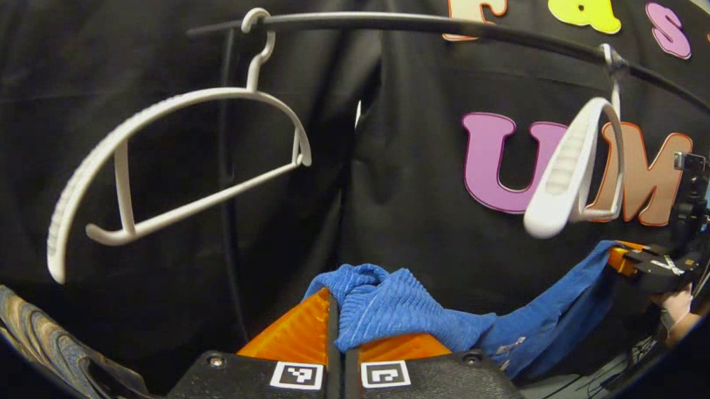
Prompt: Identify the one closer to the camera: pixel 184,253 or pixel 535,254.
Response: pixel 184,253

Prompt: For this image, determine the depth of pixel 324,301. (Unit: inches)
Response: 4.8 inches

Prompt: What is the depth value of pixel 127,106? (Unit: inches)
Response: 11.8 inches

